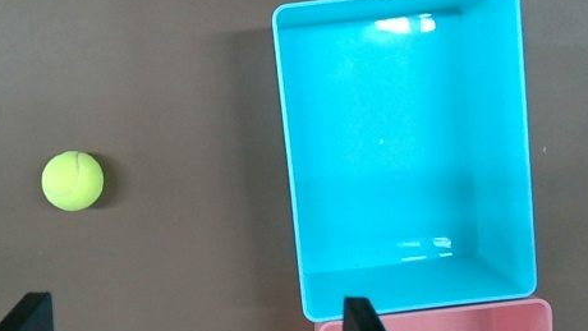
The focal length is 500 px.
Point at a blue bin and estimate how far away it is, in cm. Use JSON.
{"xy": [403, 93], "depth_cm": 58.9}
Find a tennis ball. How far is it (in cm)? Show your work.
Location: (73, 175)
Edge pixels: (42, 180), (102, 180)
Size in the image = 102 − 42 = 60 px
True size ≈ 6.5 cm
Depth = focal length × true size / size in the image = 500 × 6.5 / 60 = 54.2 cm
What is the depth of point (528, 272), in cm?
49.7
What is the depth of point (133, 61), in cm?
58.6
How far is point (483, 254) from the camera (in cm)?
58.1
